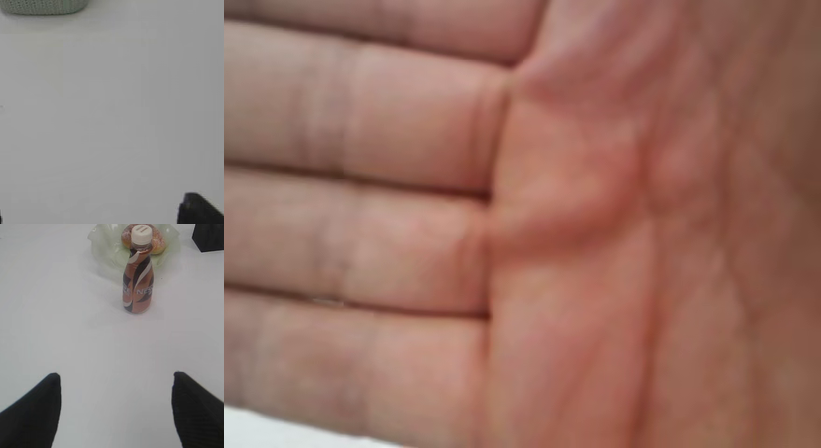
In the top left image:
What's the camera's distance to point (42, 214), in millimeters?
352 mm
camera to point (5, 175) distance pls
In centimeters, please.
38 cm
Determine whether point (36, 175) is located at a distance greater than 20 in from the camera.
No
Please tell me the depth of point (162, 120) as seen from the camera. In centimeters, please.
42 cm
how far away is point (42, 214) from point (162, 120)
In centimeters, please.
16 cm
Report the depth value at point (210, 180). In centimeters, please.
38 cm
